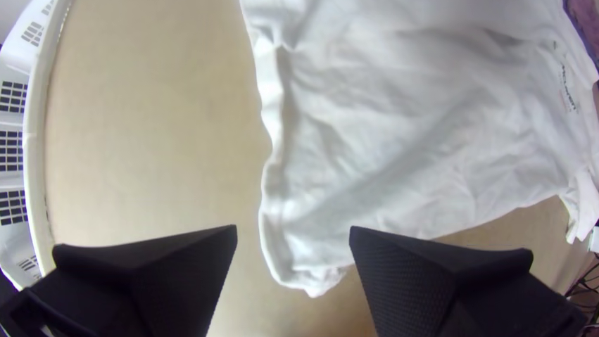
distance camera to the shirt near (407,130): 6.8 inches.
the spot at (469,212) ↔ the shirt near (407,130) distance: 3.8 inches.
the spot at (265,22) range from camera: 6.7 inches.
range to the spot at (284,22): 6.7 inches.
